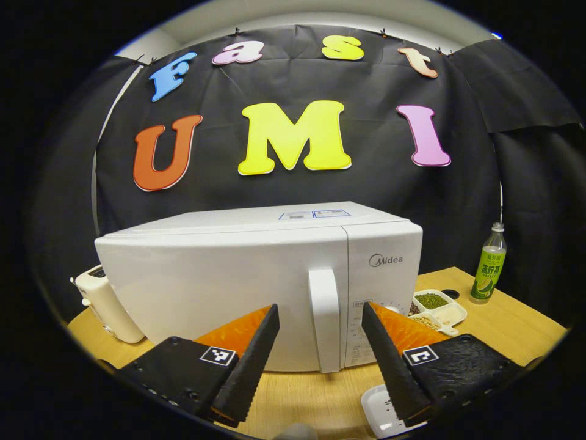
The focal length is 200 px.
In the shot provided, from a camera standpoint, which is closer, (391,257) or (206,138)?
(391,257)

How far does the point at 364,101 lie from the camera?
0.51 meters

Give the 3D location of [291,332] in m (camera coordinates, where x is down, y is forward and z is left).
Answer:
(0.123, 0.162, 0.006)

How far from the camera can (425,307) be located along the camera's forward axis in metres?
0.28

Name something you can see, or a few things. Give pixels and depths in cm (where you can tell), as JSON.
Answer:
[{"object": "microwave", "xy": [260, 281], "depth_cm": 14.9}, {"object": "toaster", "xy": [107, 302]}, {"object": "white tray", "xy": [379, 412]}, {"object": "green bottle", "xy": [489, 266], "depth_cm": 22.0}]

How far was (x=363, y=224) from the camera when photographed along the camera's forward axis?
0.515 ft

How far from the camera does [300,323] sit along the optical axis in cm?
15.8

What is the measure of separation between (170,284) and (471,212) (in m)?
0.85

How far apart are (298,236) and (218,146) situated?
0.52 metres

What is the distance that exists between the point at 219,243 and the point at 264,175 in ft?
1.37

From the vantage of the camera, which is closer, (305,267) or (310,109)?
(305,267)

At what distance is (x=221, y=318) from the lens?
16.0 cm

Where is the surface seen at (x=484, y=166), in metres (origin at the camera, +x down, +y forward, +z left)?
(-0.252, 0.455, -0.736)

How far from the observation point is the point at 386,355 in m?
0.07

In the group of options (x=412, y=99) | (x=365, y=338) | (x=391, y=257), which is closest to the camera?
(x=391, y=257)

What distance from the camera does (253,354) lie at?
3.07 inches

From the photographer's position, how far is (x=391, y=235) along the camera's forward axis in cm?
13.7

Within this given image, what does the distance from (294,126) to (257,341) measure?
23.14 inches
